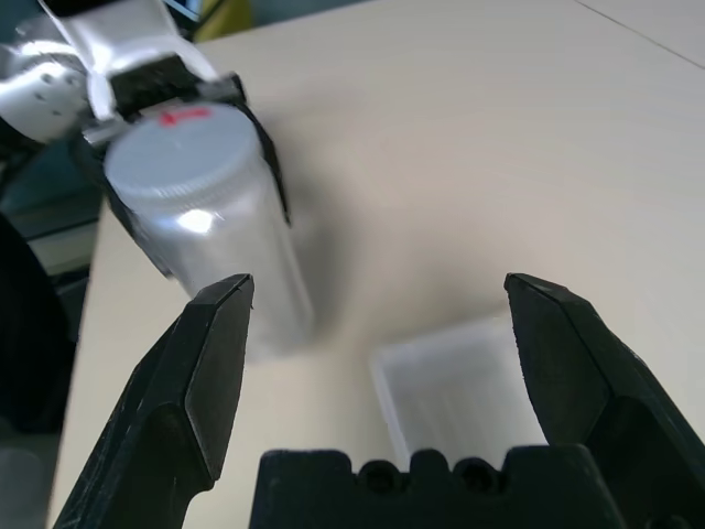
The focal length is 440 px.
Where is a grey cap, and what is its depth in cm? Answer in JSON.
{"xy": [182, 157], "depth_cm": 14.8}
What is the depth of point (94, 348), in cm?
29.9
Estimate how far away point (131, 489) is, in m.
0.065
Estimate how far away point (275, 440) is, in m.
0.237
